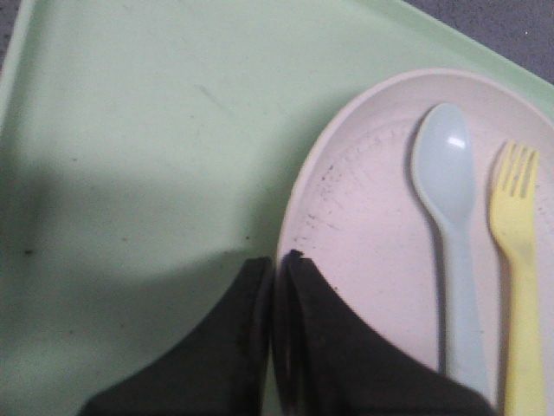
> Find out if the spot at pixel (527, 326) is farther than 50 centimetres from the camera
(yes/no)
no
> Find out if the spot at pixel (251, 149) is farther than 6.5 centimetres from the camera
(yes/no)
yes
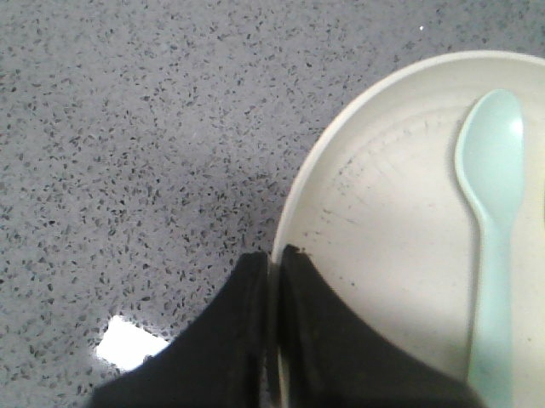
> Find out if the spot at pixel (8, 30) is farther than 44 centimetres from the camera
(yes/no)
no
> Find out if the spot at pixel (394, 234) is farther than 22 centimetres from the camera
(yes/no)
no
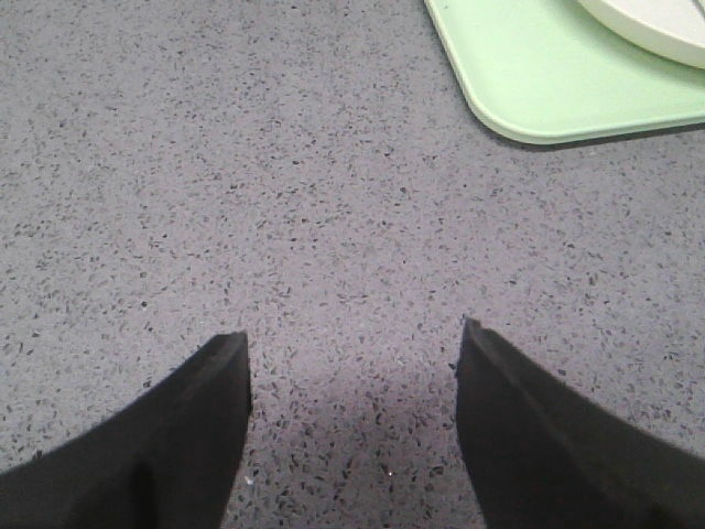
> Find out if the spot at pixel (478, 258) is farther than 17 centimetres from the camera
(yes/no)
yes
> Find out if the spot at pixel (533, 87) is farther than 70 centimetres from the camera
(yes/no)
no
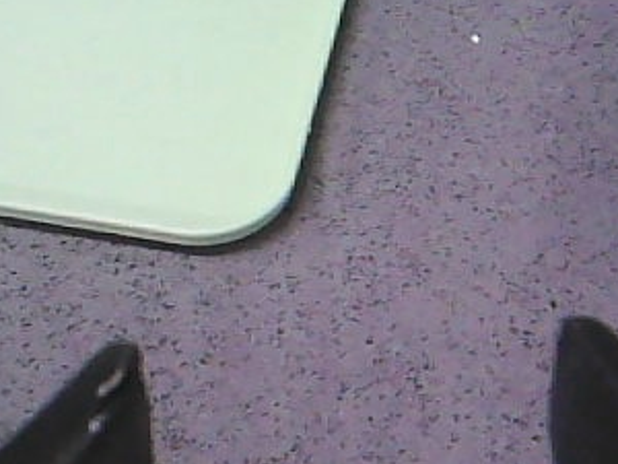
> Find out if the spot at pixel (520, 31) is farther than 73 centimetres from the camera
(yes/no)
no
> Find out if the spot at pixel (594, 308) is farther than 20 centimetres from the camera
(yes/no)
yes
